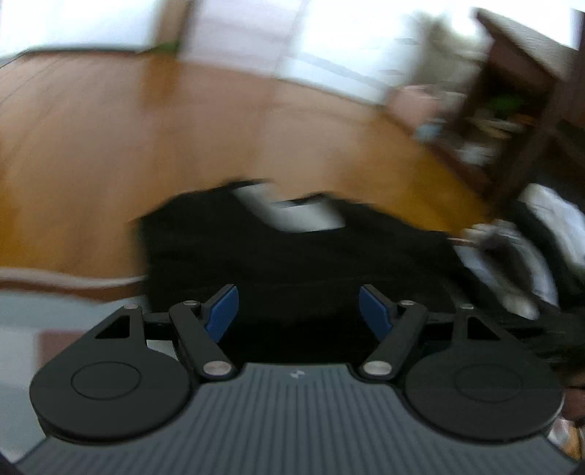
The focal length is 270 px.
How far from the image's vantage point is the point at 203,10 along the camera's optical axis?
0.75 m

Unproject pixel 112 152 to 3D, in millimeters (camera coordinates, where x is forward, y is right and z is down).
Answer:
(354, -299, -122)

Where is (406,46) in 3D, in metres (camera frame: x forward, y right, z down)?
(1.134, 0.577, -0.969)

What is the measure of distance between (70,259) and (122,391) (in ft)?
0.85

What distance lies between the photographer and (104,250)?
0.24m

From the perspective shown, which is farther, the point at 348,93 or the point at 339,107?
the point at 348,93

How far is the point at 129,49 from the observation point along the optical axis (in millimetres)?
783

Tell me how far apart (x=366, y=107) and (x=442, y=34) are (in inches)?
27.76

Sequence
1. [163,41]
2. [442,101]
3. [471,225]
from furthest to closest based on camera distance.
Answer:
1. [442,101]
2. [163,41]
3. [471,225]

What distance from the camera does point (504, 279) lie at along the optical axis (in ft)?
1.42

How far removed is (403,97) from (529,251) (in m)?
1.13

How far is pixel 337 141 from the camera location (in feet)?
2.37

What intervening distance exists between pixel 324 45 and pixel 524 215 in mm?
1073

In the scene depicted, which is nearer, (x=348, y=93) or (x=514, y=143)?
(x=514, y=143)

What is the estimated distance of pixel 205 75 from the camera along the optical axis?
2.605 ft

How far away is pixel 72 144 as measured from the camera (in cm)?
33.0

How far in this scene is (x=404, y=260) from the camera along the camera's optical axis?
373mm
